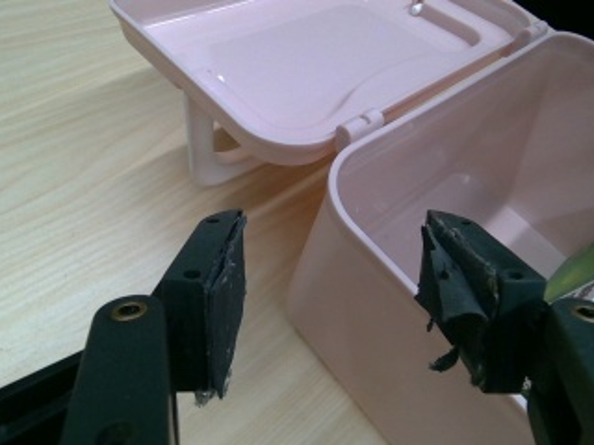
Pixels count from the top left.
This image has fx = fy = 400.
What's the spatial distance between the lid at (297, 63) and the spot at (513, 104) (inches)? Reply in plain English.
Going straight from the lid at (297, 63) to the spot at (513, 104) covers 5.7 in.
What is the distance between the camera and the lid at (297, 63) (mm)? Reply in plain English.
Measured from the camera, the lid at (297, 63) is 231 mm away.
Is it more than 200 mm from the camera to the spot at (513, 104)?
Yes
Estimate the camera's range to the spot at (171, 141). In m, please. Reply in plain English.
Along the camera's viewing axis, the spot at (171, 141) is 0.299 m out.
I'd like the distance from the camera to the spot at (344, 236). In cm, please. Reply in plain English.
The spot at (344, 236) has a depth from the camera of 14.3 cm.
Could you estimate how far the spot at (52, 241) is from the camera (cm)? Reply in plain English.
The spot at (52, 241) is at a depth of 24.3 cm.
